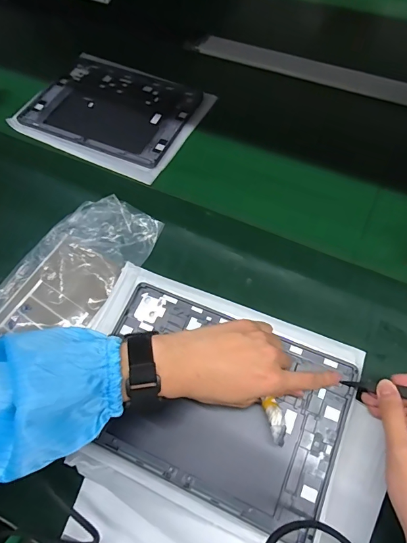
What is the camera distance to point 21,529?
36.7 cm

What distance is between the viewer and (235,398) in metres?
0.325

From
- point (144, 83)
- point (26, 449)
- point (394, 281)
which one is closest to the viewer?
point (26, 449)

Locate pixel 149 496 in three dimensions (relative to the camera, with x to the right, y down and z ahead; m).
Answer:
(-0.051, 0.216, 0.368)

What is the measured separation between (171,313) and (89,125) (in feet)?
1.147

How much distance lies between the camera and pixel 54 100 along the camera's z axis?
2.042 feet

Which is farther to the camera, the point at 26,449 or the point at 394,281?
the point at 394,281

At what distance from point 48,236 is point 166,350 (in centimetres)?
26.8

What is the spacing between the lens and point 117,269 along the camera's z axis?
1.496 ft

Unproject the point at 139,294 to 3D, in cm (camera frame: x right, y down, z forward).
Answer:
(-7.4, 2.7, 43.7)

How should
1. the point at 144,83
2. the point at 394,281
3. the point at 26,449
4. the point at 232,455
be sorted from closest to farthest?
1. the point at 26,449
2. the point at 232,455
3. the point at 394,281
4. the point at 144,83

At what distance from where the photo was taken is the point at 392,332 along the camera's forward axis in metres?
0.399

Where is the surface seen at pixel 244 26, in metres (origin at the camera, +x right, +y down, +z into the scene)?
(0.120, -0.722, 1.073)

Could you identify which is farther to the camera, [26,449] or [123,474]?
[123,474]

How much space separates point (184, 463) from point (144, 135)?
445mm

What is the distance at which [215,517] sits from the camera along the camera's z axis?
354 millimetres

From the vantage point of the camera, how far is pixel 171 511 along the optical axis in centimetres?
36.3

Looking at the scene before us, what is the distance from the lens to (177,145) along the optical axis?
557mm

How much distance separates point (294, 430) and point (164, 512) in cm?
14.5

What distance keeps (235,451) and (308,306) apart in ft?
0.569

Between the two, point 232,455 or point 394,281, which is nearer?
point 232,455

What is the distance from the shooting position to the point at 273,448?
0.365m

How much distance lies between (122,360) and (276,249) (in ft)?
0.790
